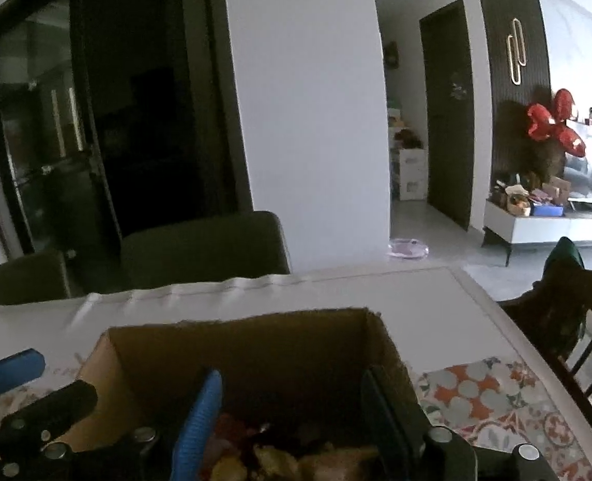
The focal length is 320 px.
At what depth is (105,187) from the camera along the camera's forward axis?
137.7 centimetres

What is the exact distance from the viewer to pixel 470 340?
38.6 cm

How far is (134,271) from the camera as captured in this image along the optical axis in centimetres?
63.4

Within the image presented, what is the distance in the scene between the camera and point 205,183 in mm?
1480

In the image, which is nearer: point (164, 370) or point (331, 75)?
point (164, 370)

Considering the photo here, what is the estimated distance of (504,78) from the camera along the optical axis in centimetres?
178.6

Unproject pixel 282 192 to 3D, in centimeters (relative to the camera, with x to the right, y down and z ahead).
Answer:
(-5.8, -20.4, 134.2)

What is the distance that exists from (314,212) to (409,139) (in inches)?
102.19

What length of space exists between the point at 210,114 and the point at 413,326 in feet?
4.188

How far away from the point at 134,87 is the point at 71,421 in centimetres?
157.3

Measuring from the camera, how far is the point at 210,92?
4.235 ft

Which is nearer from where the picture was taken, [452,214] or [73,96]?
[73,96]

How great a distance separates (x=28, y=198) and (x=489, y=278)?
2.908 meters

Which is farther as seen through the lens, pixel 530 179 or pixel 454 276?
pixel 530 179

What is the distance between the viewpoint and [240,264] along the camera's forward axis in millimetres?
645

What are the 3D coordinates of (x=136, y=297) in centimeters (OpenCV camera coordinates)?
(-33.1, 10.9, 59.5)

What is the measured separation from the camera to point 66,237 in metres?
1.478

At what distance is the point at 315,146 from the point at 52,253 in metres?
1.023

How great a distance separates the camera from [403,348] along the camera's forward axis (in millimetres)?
392

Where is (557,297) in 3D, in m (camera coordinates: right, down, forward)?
(0.513, 0.088, 0.462)

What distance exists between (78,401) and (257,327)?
0.495 ft

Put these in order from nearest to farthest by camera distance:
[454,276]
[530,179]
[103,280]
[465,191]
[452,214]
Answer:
1. [454,276]
2. [103,280]
3. [530,179]
4. [465,191]
5. [452,214]

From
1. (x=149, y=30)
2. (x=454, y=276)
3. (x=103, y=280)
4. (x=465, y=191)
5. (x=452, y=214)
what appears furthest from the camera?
(x=452, y=214)
